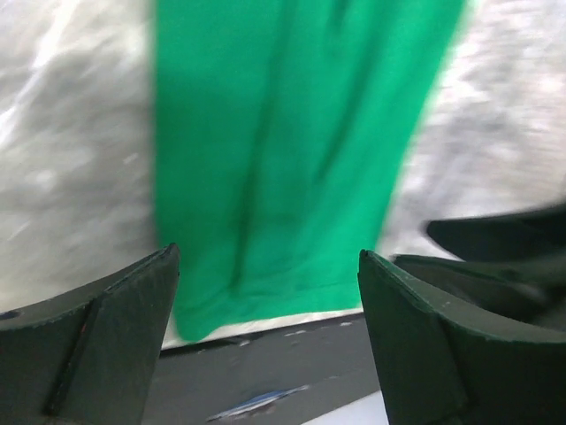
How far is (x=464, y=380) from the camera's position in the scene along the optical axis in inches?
2.48

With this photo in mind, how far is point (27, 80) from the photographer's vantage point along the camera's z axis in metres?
0.127

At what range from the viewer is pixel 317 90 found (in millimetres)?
193

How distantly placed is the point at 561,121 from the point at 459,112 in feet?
0.637

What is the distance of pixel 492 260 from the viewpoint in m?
0.244

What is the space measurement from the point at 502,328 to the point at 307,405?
12.02 inches

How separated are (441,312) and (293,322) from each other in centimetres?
20.1

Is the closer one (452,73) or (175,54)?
(175,54)

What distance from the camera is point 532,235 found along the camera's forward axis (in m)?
0.218

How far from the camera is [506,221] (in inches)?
8.89

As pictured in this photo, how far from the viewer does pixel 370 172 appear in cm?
24.3

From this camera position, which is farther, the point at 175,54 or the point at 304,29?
the point at 304,29

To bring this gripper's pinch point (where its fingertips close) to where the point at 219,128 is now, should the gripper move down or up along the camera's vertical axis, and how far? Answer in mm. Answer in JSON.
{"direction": "up", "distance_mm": 61}

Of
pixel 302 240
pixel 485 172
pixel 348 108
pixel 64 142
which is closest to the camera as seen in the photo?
pixel 64 142

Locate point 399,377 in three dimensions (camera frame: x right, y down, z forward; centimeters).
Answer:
(3.3, 4.6, 9.8)

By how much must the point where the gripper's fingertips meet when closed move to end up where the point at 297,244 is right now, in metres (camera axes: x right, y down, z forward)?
(0.017, 0.003, 0.085)

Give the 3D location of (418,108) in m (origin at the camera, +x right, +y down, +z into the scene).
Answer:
(0.097, -0.075, 0.243)

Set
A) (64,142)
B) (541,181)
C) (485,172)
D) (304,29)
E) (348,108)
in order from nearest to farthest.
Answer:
(64,142) < (304,29) < (348,108) < (485,172) < (541,181)

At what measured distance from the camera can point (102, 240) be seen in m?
0.166

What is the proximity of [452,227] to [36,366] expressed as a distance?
10.09 inches

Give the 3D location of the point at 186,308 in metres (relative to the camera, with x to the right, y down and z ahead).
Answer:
(-0.057, 0.056, 0.207)

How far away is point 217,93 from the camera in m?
0.165

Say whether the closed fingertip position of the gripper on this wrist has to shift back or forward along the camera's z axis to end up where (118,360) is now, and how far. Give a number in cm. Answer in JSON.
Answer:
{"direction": "back", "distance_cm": 5.3}

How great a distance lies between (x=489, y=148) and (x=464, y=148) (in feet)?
0.136

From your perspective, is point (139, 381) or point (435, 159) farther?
point (435, 159)

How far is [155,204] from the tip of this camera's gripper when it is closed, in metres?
0.066

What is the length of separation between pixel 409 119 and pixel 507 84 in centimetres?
12.1
